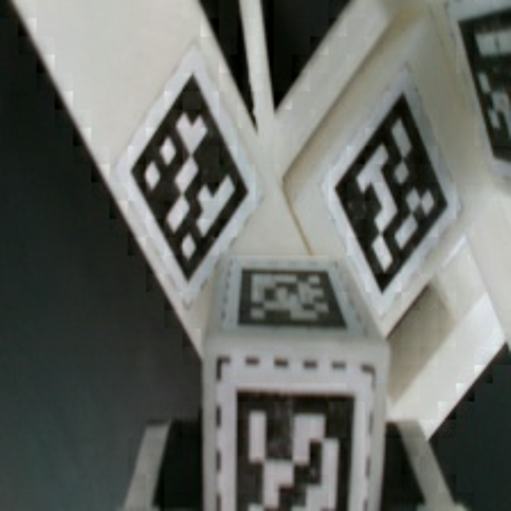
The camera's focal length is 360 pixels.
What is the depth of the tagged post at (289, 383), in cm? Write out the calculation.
Actual size ≈ 2.9 cm
Edge pixels: (204, 383), (386, 383)
Apparent size = 386 - 204 = 182 px
Distance from the camera = focal length × actual size / apparent size = 360 × 2.9 / 182 = 5.7 cm
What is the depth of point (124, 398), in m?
0.202
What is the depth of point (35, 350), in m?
0.197
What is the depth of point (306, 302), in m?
0.066
